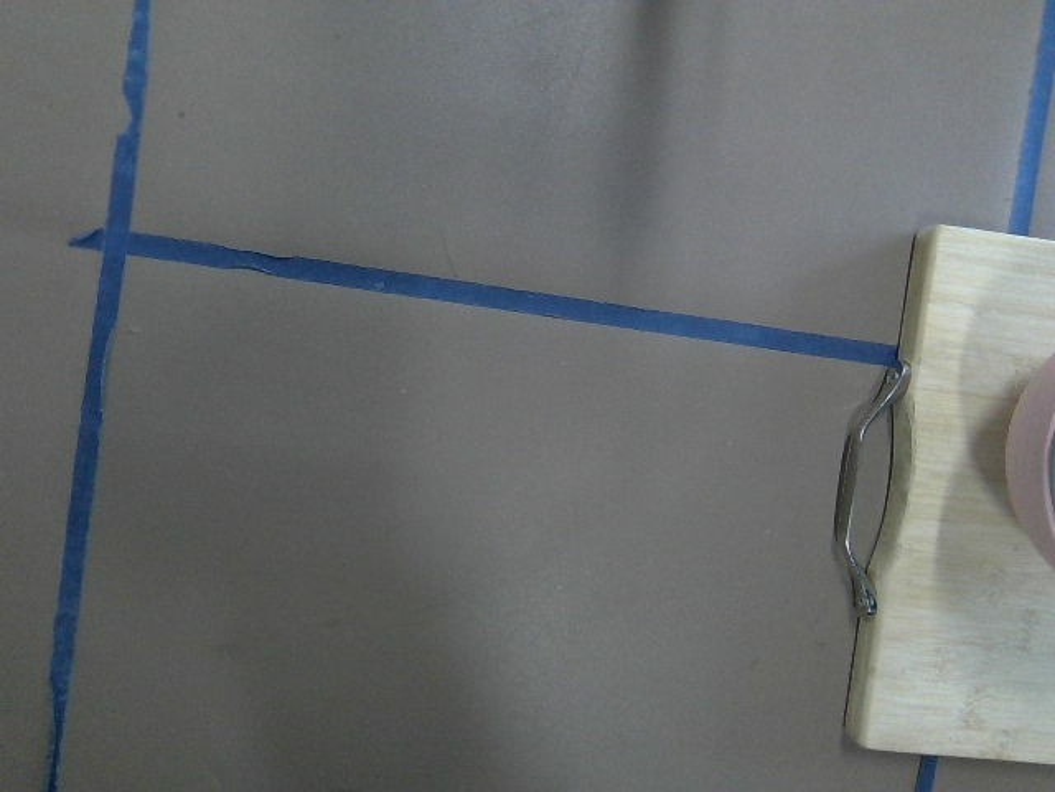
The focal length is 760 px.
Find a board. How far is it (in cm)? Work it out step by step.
Position in the image: (953, 659)
Endpoints: (949, 754), (987, 234)
Span in pixels = √((987 - 949)² + (754 - 234)²) = 521 px
Physical span ≈ 23.7 cm
Depth = focal length × physical span / span in pixels = 760 × 23.7 / 521 = 34.6 cm
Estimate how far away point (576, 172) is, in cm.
33.9
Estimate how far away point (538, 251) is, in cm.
33.9
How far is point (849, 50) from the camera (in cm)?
34.5
